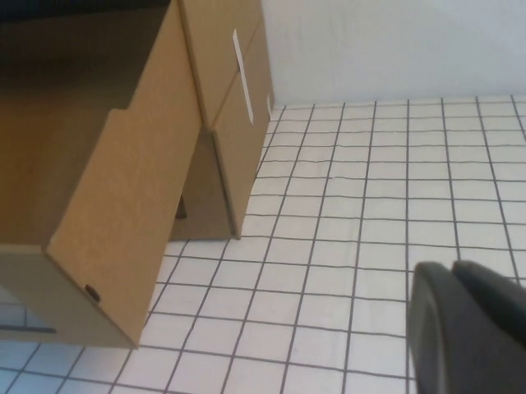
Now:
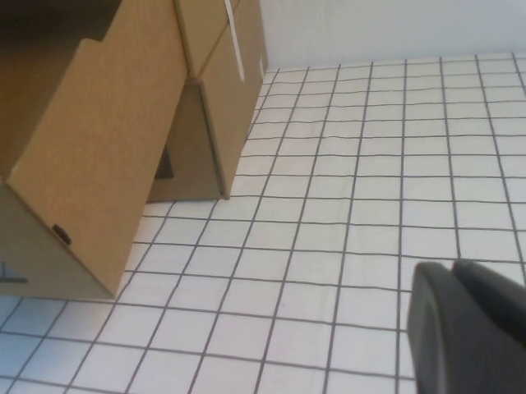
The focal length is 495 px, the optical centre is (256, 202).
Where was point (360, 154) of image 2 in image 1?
[366, 196]
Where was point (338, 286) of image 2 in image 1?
[348, 331]
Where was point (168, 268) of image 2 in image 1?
[183, 309]
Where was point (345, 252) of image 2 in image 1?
[354, 297]
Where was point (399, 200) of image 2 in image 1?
[405, 245]
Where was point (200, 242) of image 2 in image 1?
[214, 283]
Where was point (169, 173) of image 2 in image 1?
[182, 214]
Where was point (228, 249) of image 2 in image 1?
[240, 290]
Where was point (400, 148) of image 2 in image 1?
[404, 191]
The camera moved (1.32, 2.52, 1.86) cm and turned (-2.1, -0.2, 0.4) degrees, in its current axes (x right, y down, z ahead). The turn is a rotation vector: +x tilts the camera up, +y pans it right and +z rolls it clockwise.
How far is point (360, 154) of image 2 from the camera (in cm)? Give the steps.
Same point in image 1: (366, 196)
Lens distortion: small
With the camera's turn undone = (366, 196) rotated by (2.1, 0.2, -0.4) degrees = (368, 177)
Shift in y = 177 - 154 = 23 px
Pixels from centre = 177 - 202 = -25 px
Depth = (focal length × move down - pixels from centre × move ahead) / shift = (495 × 2.52 - (-25) × 1.86) / 23 = (1247.4 - (-46.5)) / 23 = 1293.9 / 23 = 56.3 cm
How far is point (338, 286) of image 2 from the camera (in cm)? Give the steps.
Same point in image 1: (348, 331)
Lens distortion: small
With the camera's turn undone = (348, 331) rotated by (2.1, 0.2, -0.4) degrees = (350, 311)
Shift in y = 311 - 286 = 25 px
Pixels from centre = 311 - 202 = 109 px
Depth = (focal length × move down - pixels from centre × move ahead) / shift = (495 × 2.52 - 109 × 1.86) / 25 = (1247.4 - 202.74) / 25 = 1044.66 / 25 = 41.8 cm
